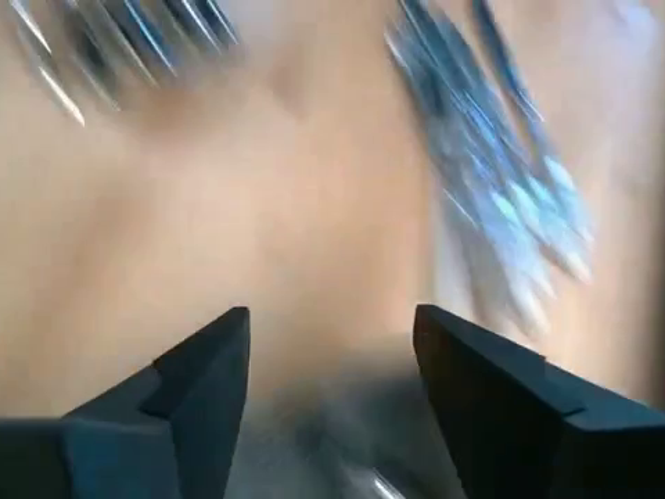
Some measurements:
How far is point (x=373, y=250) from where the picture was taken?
11.3 inches from the camera.
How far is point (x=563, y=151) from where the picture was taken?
14.3 inches from the camera.
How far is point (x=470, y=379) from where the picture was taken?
3.2 inches from the camera.
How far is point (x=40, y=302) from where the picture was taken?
8.5 inches from the camera.
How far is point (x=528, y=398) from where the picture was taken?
2.6 inches from the camera.
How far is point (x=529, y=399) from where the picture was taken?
2.6 inches from the camera.
